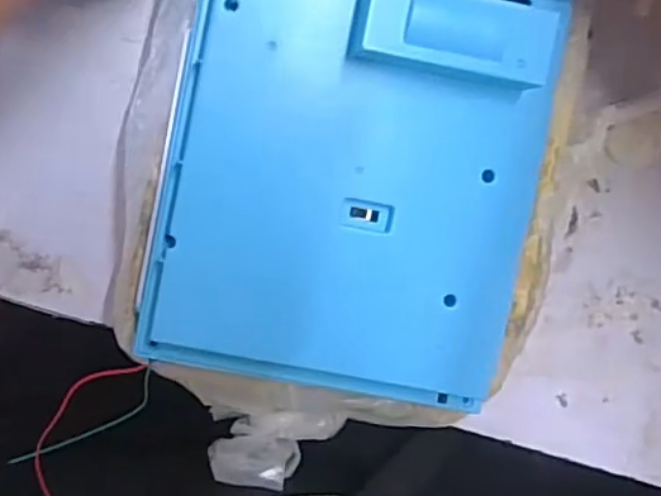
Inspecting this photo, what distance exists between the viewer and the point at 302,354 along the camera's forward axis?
0.827ft

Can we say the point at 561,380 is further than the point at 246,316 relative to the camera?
Yes

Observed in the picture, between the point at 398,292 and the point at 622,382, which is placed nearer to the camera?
the point at 398,292

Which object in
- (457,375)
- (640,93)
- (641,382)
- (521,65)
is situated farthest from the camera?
(641,382)

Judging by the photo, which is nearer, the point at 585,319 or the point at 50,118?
the point at 50,118

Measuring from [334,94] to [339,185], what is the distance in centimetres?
3.1

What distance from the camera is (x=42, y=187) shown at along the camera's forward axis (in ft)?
0.928

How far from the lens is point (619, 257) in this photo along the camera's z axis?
330mm

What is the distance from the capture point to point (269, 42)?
0.230 metres

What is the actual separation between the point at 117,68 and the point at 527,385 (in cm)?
22.4

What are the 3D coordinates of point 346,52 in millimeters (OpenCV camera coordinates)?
(4, -65, 234)

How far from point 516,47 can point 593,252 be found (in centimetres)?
12.9

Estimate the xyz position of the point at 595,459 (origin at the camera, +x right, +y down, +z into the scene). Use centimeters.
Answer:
(11.4, 9.3, 34.2)

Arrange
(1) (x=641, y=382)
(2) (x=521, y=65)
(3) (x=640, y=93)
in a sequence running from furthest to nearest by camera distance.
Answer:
(1) (x=641, y=382) > (3) (x=640, y=93) > (2) (x=521, y=65)

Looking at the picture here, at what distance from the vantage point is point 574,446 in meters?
0.339

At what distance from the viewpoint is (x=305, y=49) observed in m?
0.233

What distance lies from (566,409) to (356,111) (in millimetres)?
178

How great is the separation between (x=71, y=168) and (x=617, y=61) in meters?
0.230

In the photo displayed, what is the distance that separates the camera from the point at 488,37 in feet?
0.749

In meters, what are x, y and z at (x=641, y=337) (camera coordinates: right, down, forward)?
(0.133, 0.038, 0.339)

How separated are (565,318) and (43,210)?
230 mm

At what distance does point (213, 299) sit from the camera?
241mm

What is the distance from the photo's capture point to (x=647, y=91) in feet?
1.016
